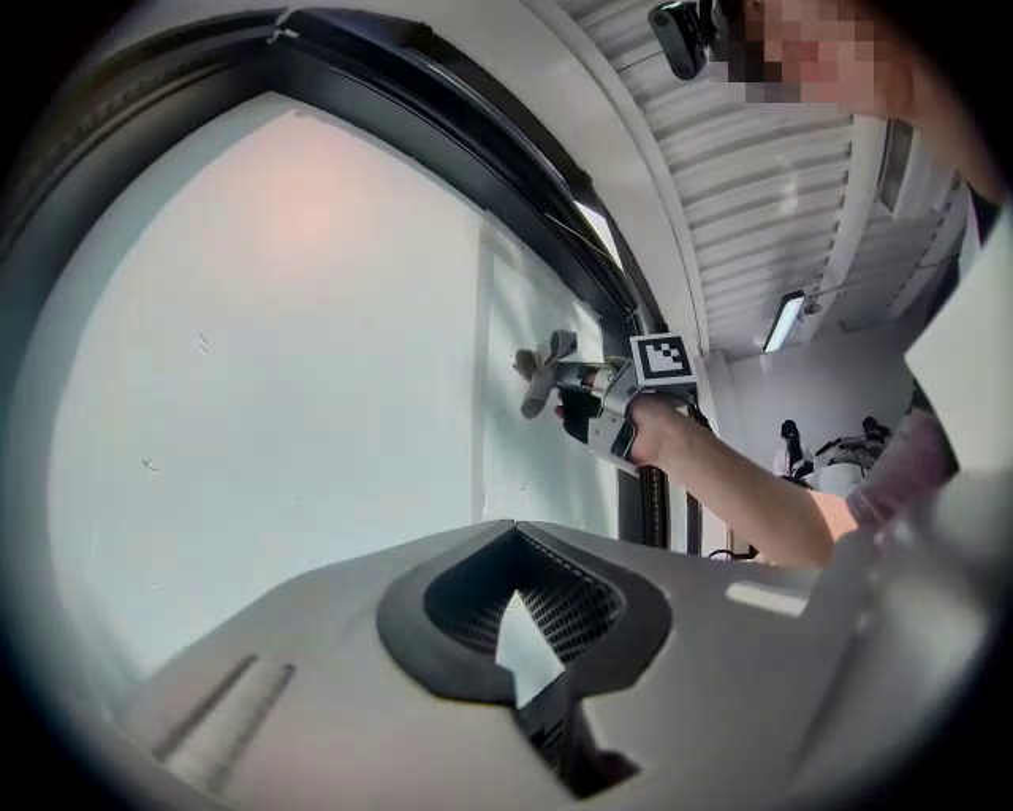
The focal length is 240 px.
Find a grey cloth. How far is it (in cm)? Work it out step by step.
Pixel: (535, 365)
Endpoints: (516, 356), (554, 378)
Size in pixels = √((554 − 516)² + (378 − 356)²) = 44 px
Actual size ≈ 5.6 cm
Distance from the camera = focal length × actual size / size in pixels = 240 × 5.6 / 44 = 30.5 cm
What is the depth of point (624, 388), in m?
0.230
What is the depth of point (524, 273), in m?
0.373
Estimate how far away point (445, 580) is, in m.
0.062
